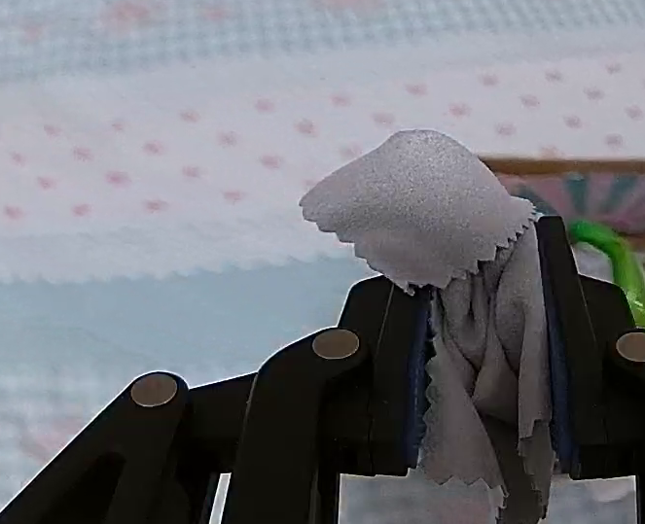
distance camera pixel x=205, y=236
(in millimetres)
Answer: 442 mm.
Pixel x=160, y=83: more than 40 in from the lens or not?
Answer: No.
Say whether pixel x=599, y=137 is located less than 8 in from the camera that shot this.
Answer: No.
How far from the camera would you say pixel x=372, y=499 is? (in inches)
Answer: 14.2 in.
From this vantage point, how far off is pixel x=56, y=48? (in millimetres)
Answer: 521 mm.
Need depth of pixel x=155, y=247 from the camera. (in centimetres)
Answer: 43.9 cm.
